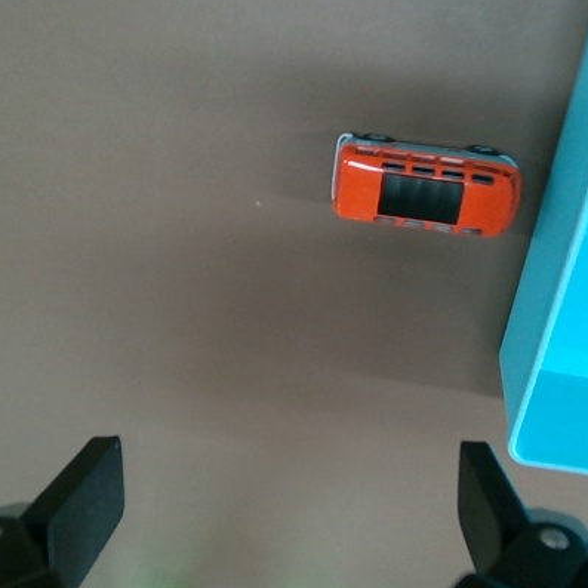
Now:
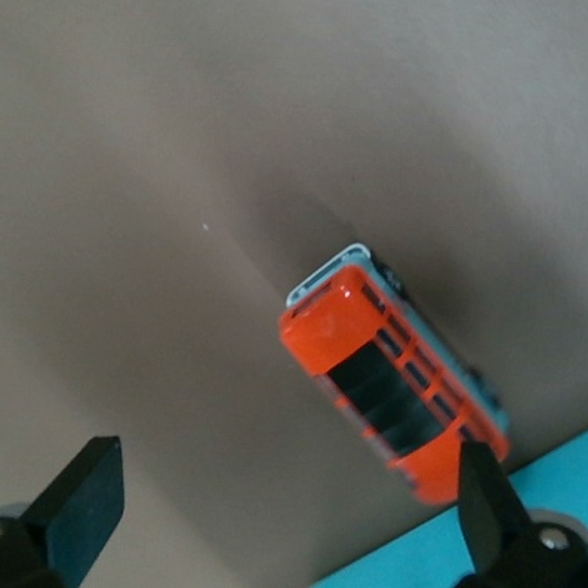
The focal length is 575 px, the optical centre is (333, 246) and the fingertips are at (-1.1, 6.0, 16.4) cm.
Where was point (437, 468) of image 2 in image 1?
[479, 210]
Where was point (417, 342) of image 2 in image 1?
[412, 154]
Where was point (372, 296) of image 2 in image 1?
[366, 152]
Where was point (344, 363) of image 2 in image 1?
[381, 199]
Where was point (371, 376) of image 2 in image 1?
[396, 192]
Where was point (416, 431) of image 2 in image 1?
[449, 200]
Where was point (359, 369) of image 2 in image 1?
[389, 194]
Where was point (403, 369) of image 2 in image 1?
[412, 172]
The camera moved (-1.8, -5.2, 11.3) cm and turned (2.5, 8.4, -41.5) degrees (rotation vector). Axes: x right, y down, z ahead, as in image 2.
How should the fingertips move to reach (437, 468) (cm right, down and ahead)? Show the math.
Same point in image 1: (479, 210)
Lens distortion: small
With the camera's turn undone = (479, 210) rotated by (-2.5, -8.4, 41.5) degrees = (378, 308)
Shift in y = 308 − 468 = -160 px
Pixels from centre = 308 − 246 = 62 px
Depth = (focal length × move down − pixels from centre × move ahead) ÷ shift = (575 × (-5.2) − 62 × 11.3) ÷ (-160) = (-2990 − 700.6) ÷ (-160) = -3690.6 ÷ (-160) = 23.1 cm
Right of the camera = (x − centre x) × depth ÷ focal length = (437 − 333) × 23.1 ÷ 575 = 4.2 cm
Down from the camera = (y − centre y) × depth ÷ focal length = (468 − 246) × 23.1 ÷ 575 = 8.9 cm
From the fingertips = (right, down, depth) − fingertips = (4.2, 8.9, 23.1) − (-1.1, 6.0, 16.4) = (5.3, 2.9, 6.7) cm
Between the fingers? no
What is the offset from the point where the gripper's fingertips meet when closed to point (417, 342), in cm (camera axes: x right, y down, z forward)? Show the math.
Same point in image 1: (412, 154)
Lens distortion: small
With the camera's turn undone = (412, 154) rotated by (-2.5, -8.4, 41.5) degrees = (366, 224)
Shift in y = 224 − 342 = -118 px
Pixels from centre = 224 − 246 = -22 px
Depth = (focal length × move down − pixels from centre × move ahead) ÷ shift = (575 × (-5.2) − (-22) × 11.3) ÷ (-118) = (-2990 − (-248.6)) ÷ (-118) = -2741.4 ÷ (-118) = 23.2 cm
Right of the camera = (x − centre x) × depth ÷ focal length = (417 − 333) × 23.2 ÷ 575 = 3.4 cm
Down from the camera = (y − centre y) × depth ÷ focal length = (342 − 246) × 23.2 ÷ 575 = 3.9 cm
From the fingertips = (right, down, depth) − fingertips = (3.4, 3.9, 23.2) − (-1.1, 6.0, 16.4) = (4.5, -2.1, 6.8) cm
Between the fingers? no
